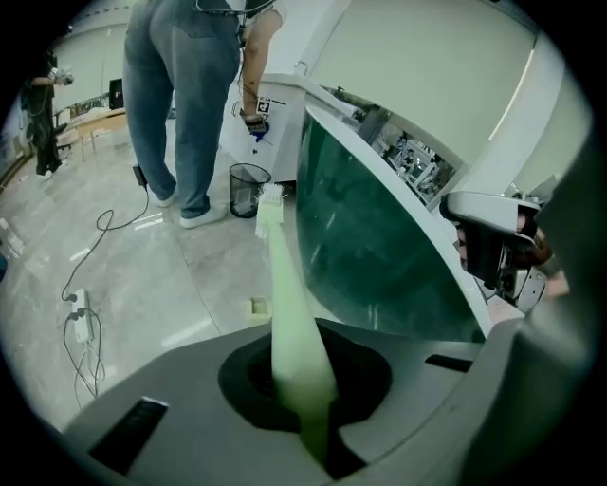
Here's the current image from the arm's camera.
By my estimate, pixel (377, 204) is 10.5 inches from the camera.
The distance from the camera to pixel (291, 159) is 32.4 inches.
The camera sees pixel (256, 309) at a depth of 18.3 inches.
Pixel (174, 221) lies at roughly 24.7 inches from the camera.
The camera sees pixel (251, 319) at a depth of 17.4 inches.
Taking depth into account, pixel (377, 204) and pixel (242, 316) are 23.4 inches apart.
The estimated depth of pixel (191, 312) from the camera is 17.0 inches.
The depth of pixel (242, 316) is 20.2 inches.
